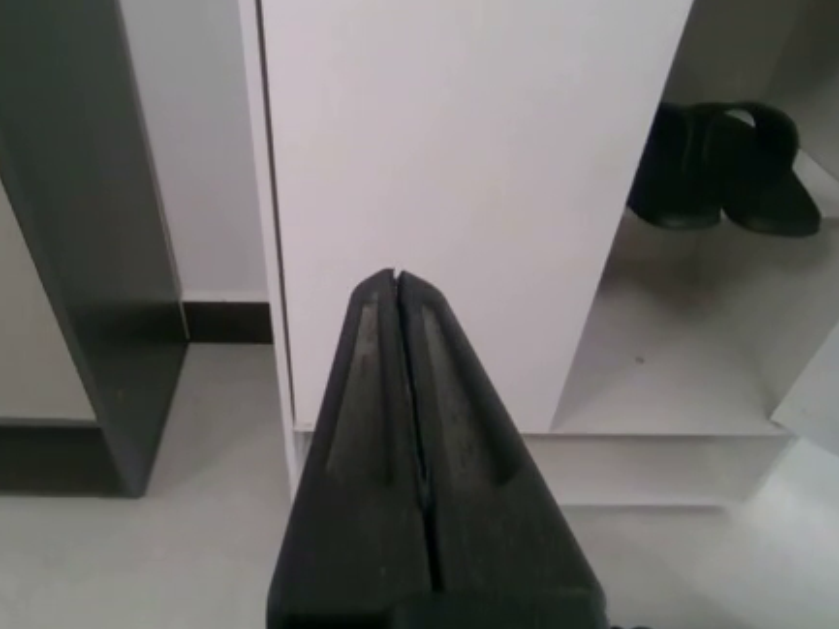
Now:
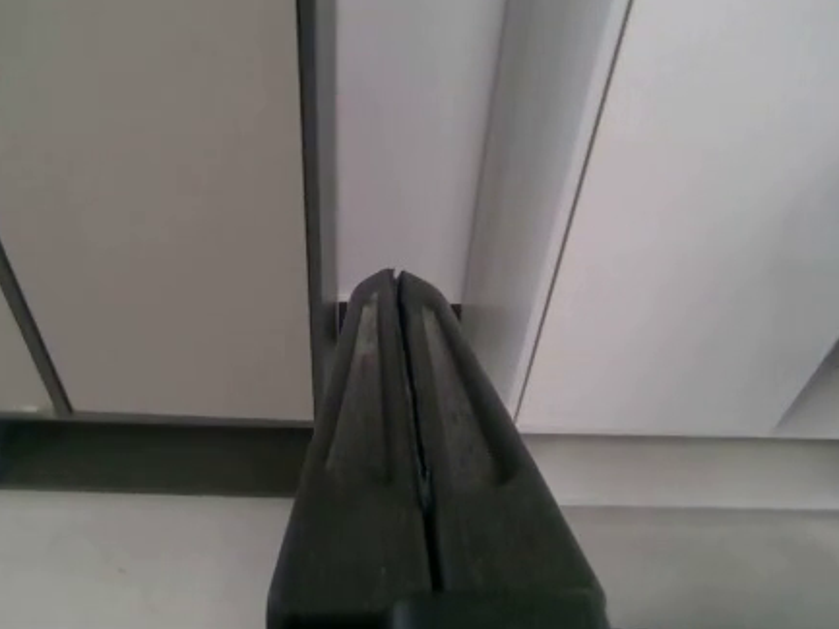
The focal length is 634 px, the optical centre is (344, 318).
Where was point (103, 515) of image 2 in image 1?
out of view
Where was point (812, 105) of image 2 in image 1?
[474, 93]
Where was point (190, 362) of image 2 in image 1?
out of view
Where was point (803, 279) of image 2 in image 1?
[529, 271]
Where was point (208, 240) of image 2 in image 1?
out of view
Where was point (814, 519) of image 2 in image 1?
[630, 516]
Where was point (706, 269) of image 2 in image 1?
[427, 262]
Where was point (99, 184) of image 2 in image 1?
out of view
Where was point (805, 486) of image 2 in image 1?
[618, 483]
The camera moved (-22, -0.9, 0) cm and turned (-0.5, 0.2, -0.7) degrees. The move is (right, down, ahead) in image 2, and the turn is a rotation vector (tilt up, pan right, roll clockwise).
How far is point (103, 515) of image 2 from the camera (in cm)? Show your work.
In image 1: out of view, so can't triangulate
Depth: about 69.8 cm
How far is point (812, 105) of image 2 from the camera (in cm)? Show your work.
In image 1: (474, 93)
Lens distortion: too large to triangulate
Depth: about 40.5 cm
